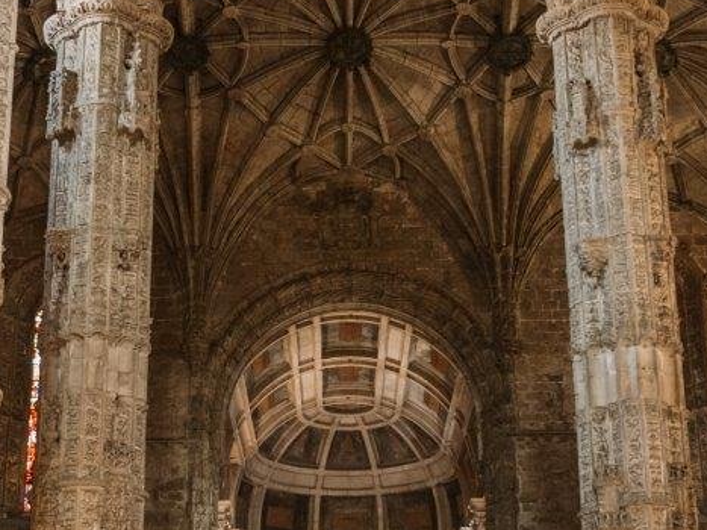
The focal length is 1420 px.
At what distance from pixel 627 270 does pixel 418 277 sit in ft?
57.2

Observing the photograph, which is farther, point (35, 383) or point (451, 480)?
point (451, 480)

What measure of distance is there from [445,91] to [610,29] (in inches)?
594

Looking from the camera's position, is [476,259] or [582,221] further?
[476,259]

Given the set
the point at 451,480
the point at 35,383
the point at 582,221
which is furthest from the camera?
the point at 451,480

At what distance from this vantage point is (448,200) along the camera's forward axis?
36.5 m

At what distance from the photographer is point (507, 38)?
111ft

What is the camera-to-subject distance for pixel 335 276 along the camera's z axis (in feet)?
119

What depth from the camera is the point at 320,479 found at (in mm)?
48783

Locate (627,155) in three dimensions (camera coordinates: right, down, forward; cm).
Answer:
(376, -150, 1968)

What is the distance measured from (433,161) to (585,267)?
1700cm

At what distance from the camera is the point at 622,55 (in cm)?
2041

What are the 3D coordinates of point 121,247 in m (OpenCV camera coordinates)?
(-3.20, -0.23, 19.62)

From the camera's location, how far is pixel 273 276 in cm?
3621

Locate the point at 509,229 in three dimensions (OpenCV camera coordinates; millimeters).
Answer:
(3904, -875, 35787)

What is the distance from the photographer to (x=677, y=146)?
35.3 m

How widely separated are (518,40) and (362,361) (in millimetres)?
13910

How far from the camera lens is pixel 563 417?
34464mm

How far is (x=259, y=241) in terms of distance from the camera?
36.6 metres

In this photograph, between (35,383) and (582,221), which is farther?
(35,383)

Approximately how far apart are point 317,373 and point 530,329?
11277mm

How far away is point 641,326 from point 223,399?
18.0 metres

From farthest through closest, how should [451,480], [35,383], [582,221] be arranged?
1. [451,480]
2. [35,383]
3. [582,221]
